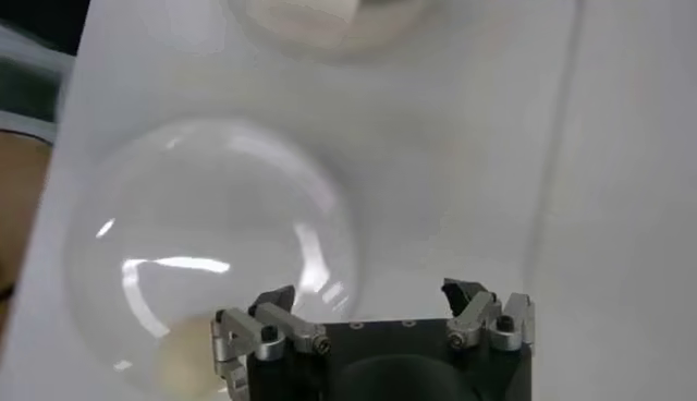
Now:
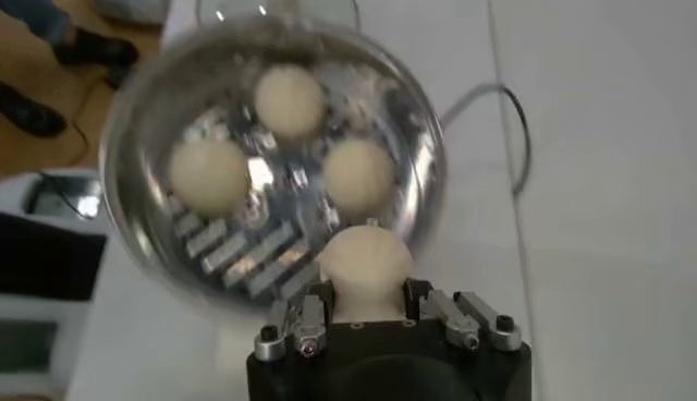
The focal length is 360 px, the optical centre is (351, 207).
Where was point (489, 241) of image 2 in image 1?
[546, 31]
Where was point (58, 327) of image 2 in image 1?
[63, 79]
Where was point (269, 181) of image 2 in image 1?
out of view
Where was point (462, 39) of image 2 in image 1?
out of view
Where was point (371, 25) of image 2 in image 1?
out of view
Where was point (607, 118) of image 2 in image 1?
out of view
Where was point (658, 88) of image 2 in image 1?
out of view
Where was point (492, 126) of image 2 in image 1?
out of view
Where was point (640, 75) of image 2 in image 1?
out of view
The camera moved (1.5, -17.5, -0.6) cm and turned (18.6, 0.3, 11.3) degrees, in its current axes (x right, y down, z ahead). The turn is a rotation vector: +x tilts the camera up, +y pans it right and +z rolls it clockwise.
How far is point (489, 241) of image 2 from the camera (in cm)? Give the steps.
Match in image 1: (546, 31)
Lens distortion: small
With the camera's turn undone = (546, 31) rotated by (-18.6, -0.3, -11.3) degrees = (500, 130)
Shift in y = 130 - 241 = -111 px
Pixels from centre = 130 - 207 = -77 px
Depth = (focal length × move down - pixels from centre × move ahead) / shift = (360 × (-17.5) - (-77) × (-0.6)) / (-111) = (-6300 - 46.2) / (-111) = -6346.2 / (-111) = 57.2 cm
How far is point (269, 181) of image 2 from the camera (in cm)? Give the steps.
Match in image 1: out of view, so can't triangulate
Depth ≈ 37.7 cm
